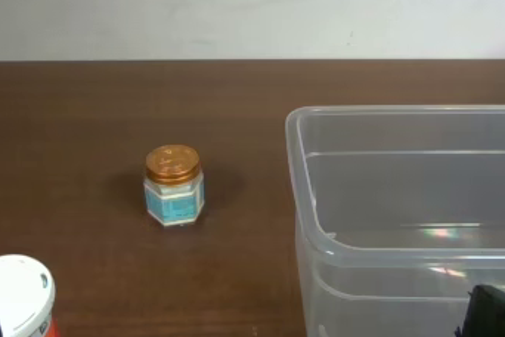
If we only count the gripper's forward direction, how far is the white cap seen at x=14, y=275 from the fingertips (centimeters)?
5.5 centimeters
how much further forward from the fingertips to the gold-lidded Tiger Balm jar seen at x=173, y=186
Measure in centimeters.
22.1 centimeters
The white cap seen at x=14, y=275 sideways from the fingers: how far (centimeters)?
7.5 centimeters left
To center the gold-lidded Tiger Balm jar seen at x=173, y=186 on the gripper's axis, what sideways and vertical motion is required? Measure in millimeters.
44 millimeters left; 104 millimeters down
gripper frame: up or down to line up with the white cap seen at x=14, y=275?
down
